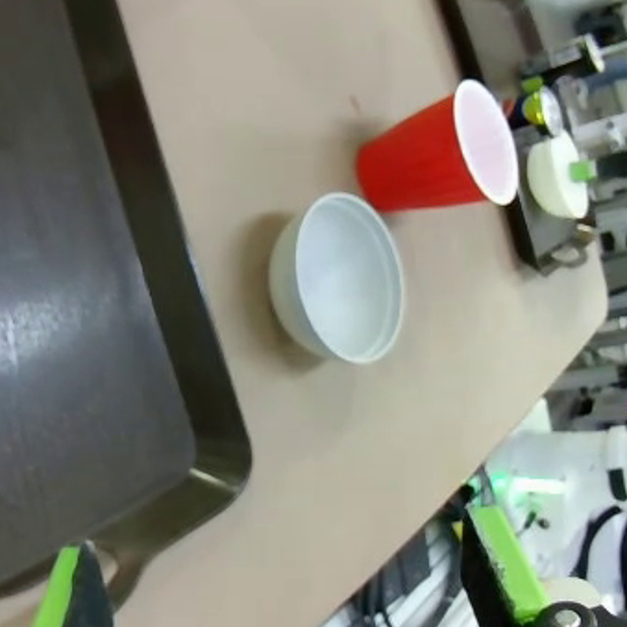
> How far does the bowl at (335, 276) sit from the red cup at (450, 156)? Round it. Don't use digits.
Twelve centimetres
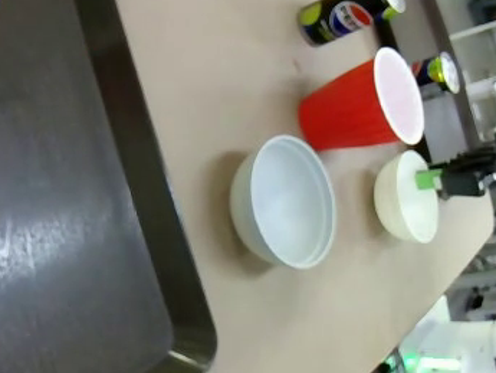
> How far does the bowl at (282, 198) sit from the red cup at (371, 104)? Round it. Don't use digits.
Twelve centimetres
